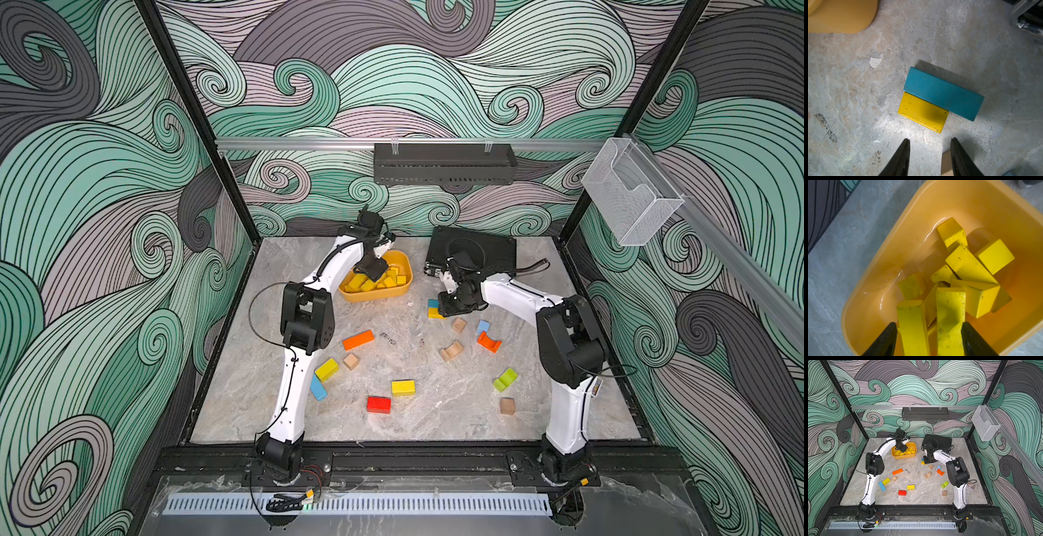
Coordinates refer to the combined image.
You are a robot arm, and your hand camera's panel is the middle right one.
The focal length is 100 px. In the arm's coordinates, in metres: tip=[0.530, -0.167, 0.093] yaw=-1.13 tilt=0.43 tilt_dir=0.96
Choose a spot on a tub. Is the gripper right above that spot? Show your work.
Tub: pixel (988, 202)
Going straight down, the gripper lands at: (938, 296)
Offset right in the image ≈ 0.059 m
Offset up in the image ≈ 0.118 m
Image right, in the arm's axes = (cos(yaw), sin(yaw)) = (cos(-1.13), sin(-1.13)) = (0.427, -0.904)
Image up, in the arm's axes = (-sin(yaw), cos(yaw)) = (0.904, 0.427)
Move = offset right * image right + offset up * image up = 0.059 * (0.427, -0.904) + 0.118 * (0.904, 0.427) = (0.132, -0.003) m
New position = tip + move = (0.530, -0.167) + (0.132, -0.003) = (0.662, -0.170) m
Length of the move = sqrt(0.132^2 + (-0.003)^2) = 0.132 m
Lined up (within 0.02 m)? 0.132 >= 0.02, so no
